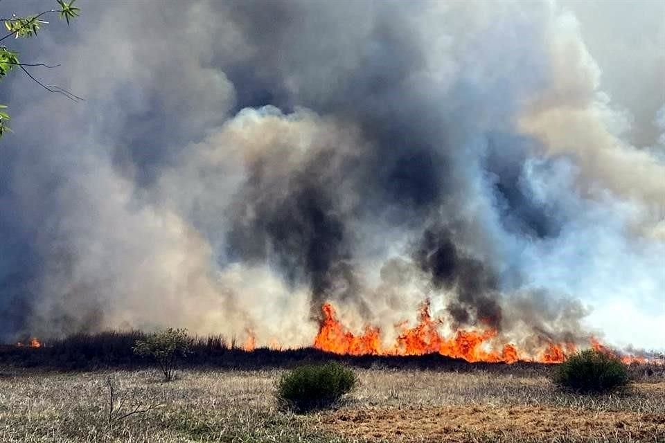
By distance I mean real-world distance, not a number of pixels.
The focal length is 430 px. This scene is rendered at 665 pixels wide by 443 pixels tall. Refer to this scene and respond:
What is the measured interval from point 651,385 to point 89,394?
1531 inches

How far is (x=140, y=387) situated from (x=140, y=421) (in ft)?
62.4

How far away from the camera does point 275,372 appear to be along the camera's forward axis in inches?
2014

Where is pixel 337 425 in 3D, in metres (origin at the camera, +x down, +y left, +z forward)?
(8.18, -0.18, 17.05)

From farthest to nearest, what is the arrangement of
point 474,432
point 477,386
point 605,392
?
point 477,386 > point 605,392 > point 474,432

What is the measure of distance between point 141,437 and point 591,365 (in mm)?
24517

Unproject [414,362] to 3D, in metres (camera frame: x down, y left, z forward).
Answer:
(23.32, -13.58, 70.31)

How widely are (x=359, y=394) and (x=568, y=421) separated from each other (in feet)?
43.8

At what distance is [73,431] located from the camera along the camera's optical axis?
47.0 ft

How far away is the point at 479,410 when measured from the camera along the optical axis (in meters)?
18.6

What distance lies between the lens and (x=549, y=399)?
73.6ft

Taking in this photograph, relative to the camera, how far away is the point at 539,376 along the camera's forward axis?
1640 inches

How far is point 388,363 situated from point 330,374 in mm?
49646

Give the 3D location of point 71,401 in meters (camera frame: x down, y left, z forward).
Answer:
(10.58, 15.35, 25.02)

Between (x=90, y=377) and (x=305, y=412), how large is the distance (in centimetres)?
4212

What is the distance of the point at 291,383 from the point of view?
22125 millimetres

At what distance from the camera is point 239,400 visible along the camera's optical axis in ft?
82.3

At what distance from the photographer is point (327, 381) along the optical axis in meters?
22.2

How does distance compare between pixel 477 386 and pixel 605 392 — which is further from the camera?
pixel 477 386

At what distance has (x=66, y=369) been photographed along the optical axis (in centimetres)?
7125

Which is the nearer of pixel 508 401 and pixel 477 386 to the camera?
pixel 508 401

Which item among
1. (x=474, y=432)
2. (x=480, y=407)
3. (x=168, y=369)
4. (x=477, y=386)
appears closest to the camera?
(x=474, y=432)

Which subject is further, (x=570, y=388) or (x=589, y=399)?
(x=570, y=388)
